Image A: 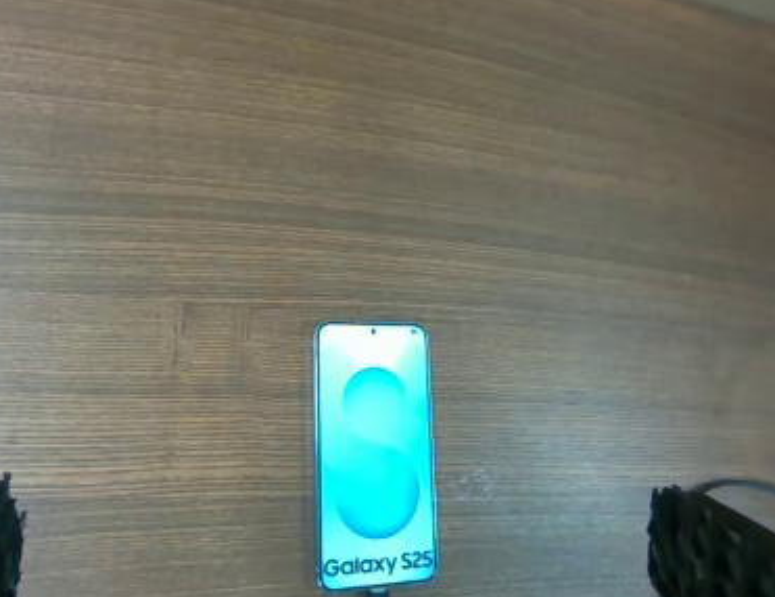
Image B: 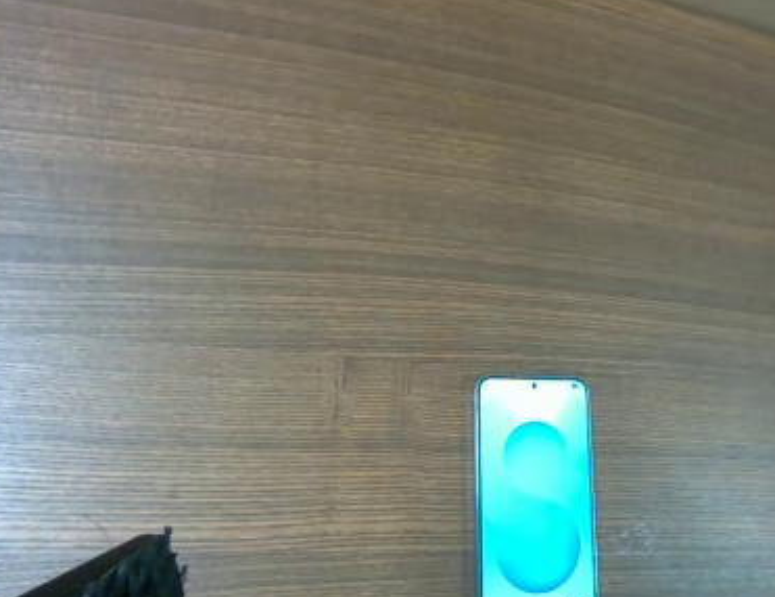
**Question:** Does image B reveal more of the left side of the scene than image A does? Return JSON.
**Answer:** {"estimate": "yes"}

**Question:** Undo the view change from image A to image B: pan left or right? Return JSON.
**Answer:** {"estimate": "right"}

